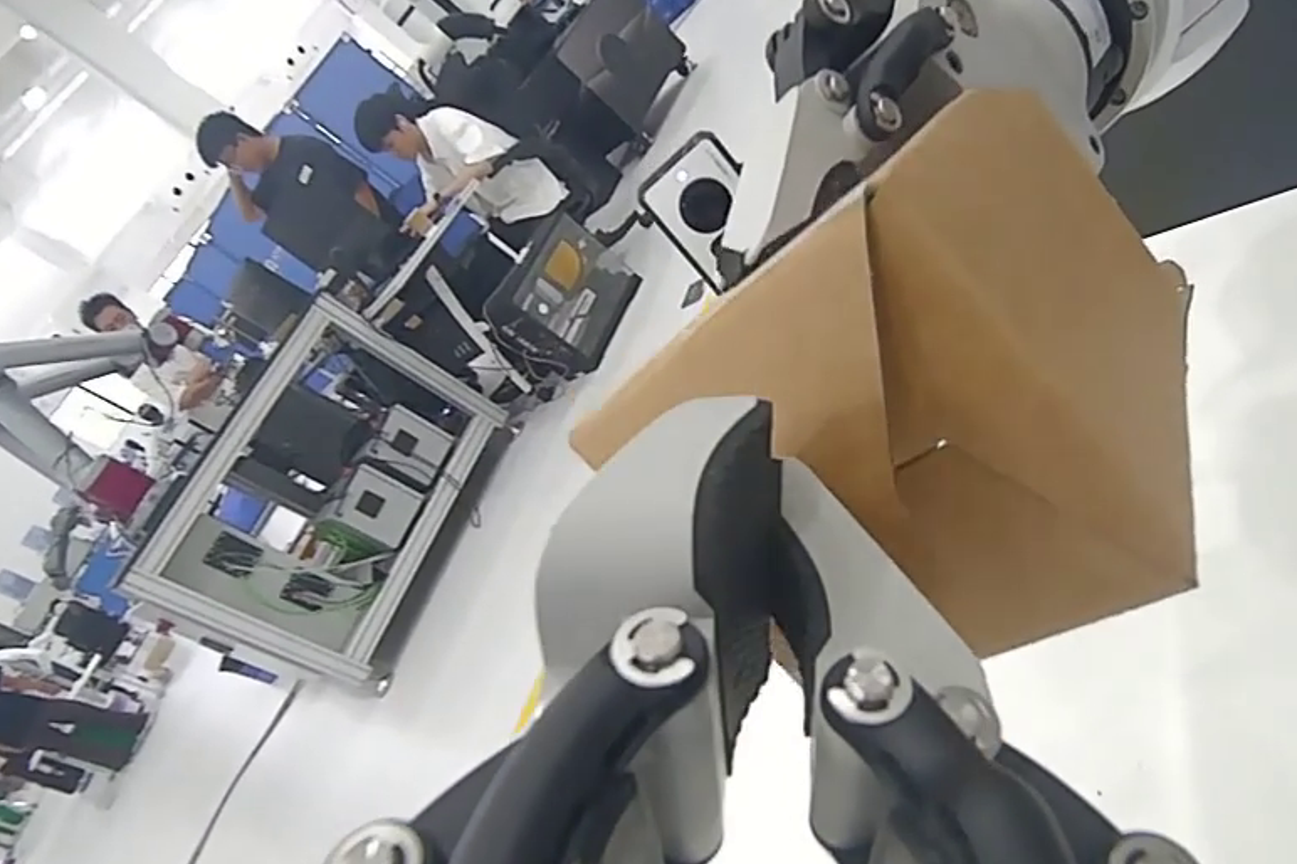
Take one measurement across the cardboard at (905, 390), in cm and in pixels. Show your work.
Actual span ≈ 7.9 cm
Edge pixels: (785, 248), (1098, 618)
Apparent span = √((1098 − 785)² + (618 − 248)²) = 485 px
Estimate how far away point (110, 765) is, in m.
4.87
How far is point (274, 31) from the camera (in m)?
5.63
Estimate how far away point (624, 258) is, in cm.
354.0
